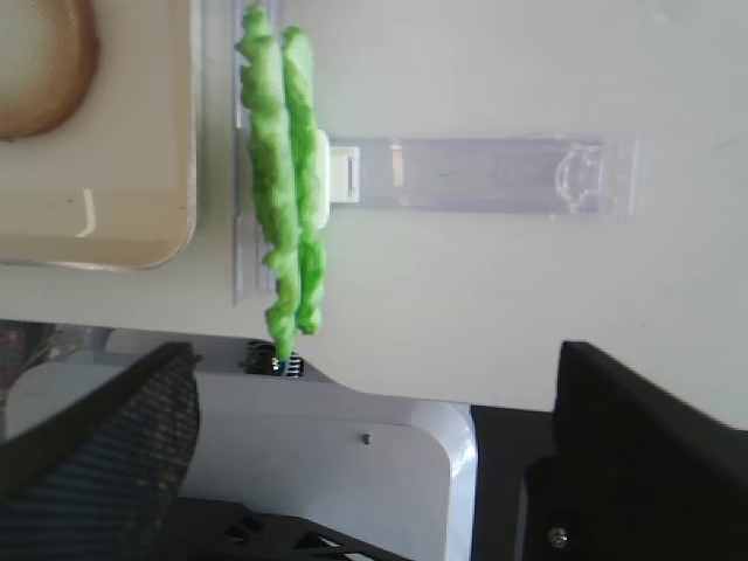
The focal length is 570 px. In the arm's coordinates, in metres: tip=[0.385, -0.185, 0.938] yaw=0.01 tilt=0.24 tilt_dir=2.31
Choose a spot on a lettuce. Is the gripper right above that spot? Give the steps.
Lettuce: pixel (283, 186)
Spot straight below the gripper: (427, 250)
Offset right in the image ≈ -0.031 m
Offset up in the image ≈ 0.039 m
Image right, in the arm's axes = (cos(yaw), sin(yaw)) = (cos(0.01), sin(0.01)) = (1.000, 0.010)
Image up, in the arm's axes = (-sin(yaw), cos(yaw)) = (-0.010, 1.000)
Move = offset right × image right + offset up × image up = -0.031 × (1.000, 0.010) + 0.039 × (-0.010, 1.000) = (-0.031, 0.039) m
Goal = tip + move = (0.385, -0.185) + (-0.031, 0.039) = (0.354, -0.146) m
Length of the move = √((-0.031)² + 0.039²) = 0.050 m
Lined up (within 0.02 m)? 0.050 ≥ 0.02, so no
